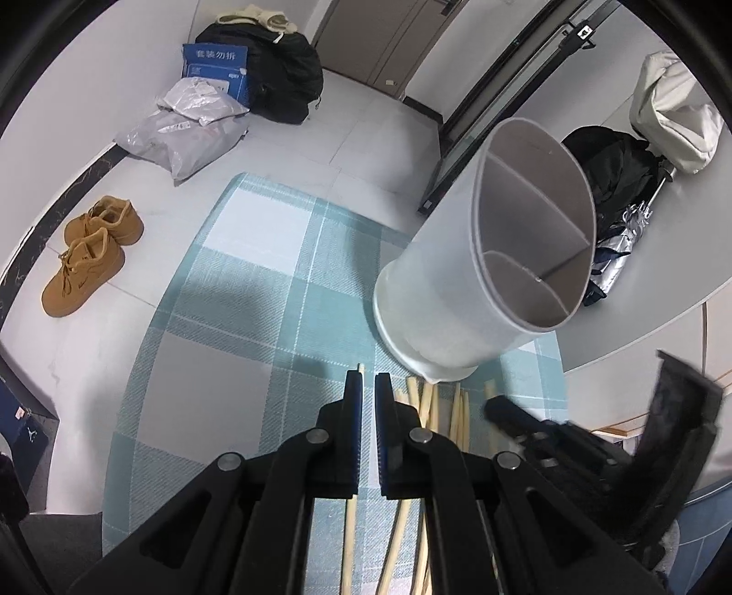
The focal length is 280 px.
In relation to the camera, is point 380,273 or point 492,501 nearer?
point 492,501

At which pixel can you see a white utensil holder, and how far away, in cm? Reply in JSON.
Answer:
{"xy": [480, 283], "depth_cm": 13.0}

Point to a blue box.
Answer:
[214, 67]

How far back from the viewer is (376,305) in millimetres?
213

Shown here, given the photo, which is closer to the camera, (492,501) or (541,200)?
(492,501)

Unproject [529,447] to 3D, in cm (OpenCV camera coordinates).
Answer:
(10.2, 8.4, 14.0)

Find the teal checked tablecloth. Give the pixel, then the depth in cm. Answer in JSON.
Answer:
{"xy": [218, 320], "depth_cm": 16.8}

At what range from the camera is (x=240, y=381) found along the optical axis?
0.523 feet

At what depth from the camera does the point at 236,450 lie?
139 millimetres

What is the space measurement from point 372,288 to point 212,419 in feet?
0.53

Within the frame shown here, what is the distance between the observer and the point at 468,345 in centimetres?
16.7

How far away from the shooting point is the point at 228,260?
0.19 metres

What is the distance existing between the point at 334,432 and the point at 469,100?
225.1 centimetres

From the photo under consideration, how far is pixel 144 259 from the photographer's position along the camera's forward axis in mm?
541

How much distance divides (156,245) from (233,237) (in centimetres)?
58.6

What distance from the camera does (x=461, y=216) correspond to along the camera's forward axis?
131mm

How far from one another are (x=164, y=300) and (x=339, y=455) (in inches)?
6.27

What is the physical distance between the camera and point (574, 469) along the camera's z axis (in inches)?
4.29

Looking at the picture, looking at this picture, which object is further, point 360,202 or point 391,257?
point 360,202

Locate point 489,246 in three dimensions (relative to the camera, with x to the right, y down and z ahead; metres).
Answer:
(0.082, -0.044, 0.170)
